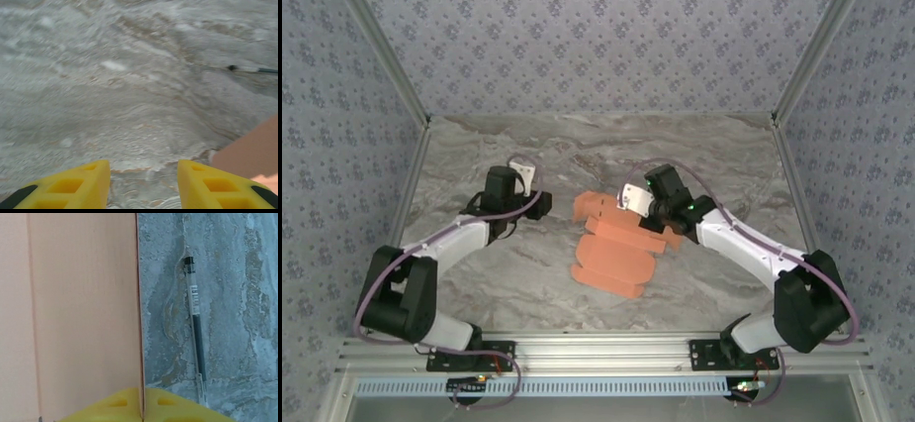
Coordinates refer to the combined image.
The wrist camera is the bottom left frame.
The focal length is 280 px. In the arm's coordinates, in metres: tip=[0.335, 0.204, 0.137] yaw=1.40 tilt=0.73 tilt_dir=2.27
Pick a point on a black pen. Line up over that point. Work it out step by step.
Black pen: pixel (195, 318)
Spot straight below the gripper: (104, 384)
Error right in the image ≈ 0.121 m
Error up in the image ≈ 0.030 m
Image right, in the arm's axes = (cos(yaw), sin(yaw)) = (cos(1.40), sin(1.40)) = (0.170, 0.985)
Image up, in the arm's axes = (-sin(yaw), cos(yaw)) = (-0.985, 0.170)
Move = error right × image right + error up × image up = 0.121 × (0.170, 0.985) + 0.030 × (-0.985, 0.170) = (-0.009, 0.124) m
Goal = tip + move = (0.335, 0.204) + (-0.009, 0.124) = (0.326, 0.328) m
Distance to move = √((-0.009)² + 0.124²) = 0.124 m
Already lined up (within 0.02 m)? 0.124 ≥ 0.02, so no
